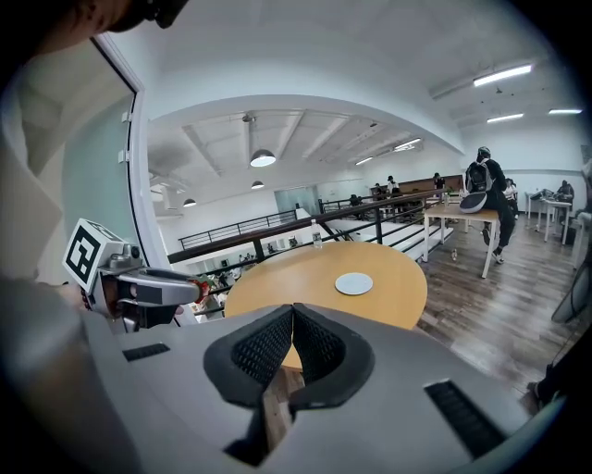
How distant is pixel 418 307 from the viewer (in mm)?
326

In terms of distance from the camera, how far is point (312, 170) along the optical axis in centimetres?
698.1

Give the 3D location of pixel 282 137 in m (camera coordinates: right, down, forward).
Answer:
(-0.501, -3.570, 4.556)

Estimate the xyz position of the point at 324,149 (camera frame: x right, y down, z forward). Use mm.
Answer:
(1315, -3972, 5918)

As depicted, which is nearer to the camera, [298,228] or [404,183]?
[298,228]

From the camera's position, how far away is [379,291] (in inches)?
18.45

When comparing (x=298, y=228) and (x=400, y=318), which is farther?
(x=298, y=228)

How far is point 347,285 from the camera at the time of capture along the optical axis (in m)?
0.551

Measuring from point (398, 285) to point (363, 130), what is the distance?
604.6 cm

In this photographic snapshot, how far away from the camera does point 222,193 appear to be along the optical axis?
19.553 feet

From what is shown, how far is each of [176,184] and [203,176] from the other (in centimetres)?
140.6

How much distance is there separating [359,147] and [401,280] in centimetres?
731.5

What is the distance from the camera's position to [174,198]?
5197 mm

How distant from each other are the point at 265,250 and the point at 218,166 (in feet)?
14.922

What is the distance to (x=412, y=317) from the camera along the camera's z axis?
0.308 m

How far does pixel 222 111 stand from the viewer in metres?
1.819

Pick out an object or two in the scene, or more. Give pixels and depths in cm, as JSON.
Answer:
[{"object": "plate", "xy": [353, 282], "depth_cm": 55.5}]

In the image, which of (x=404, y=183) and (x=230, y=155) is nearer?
(x=230, y=155)
